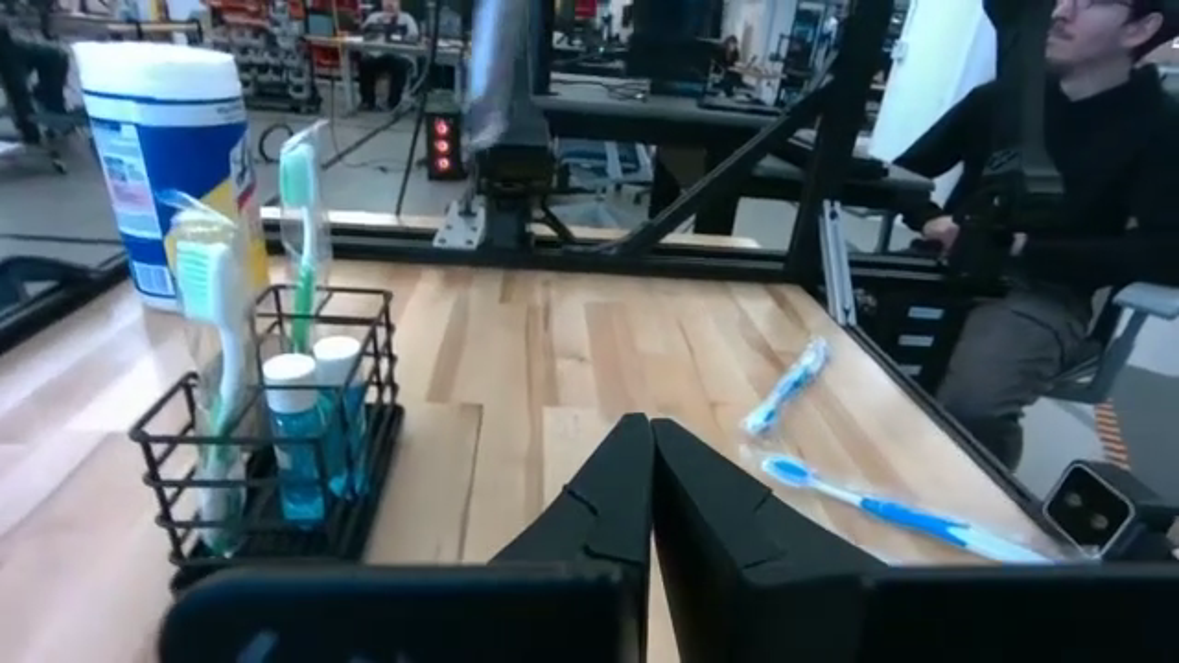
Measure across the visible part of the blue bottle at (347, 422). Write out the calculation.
Actual size ≈ 8.4 cm
Edges: (335, 338), (358, 495)
Size in pixels = √((358 - 335)² + (495 - 338)²) = 159 px
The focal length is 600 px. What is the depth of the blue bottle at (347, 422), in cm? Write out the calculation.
Distance from the camera = focal length × actual size / size in pixels = 600 × 8.4 / 159 = 31.7 cm
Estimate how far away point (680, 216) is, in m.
0.66
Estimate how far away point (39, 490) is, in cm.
32.4
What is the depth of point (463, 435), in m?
0.40
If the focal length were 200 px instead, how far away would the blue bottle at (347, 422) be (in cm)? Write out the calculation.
Distance from the camera = focal length × actual size / size in pixels = 200 × 8.4 / 159 = 10.6 cm
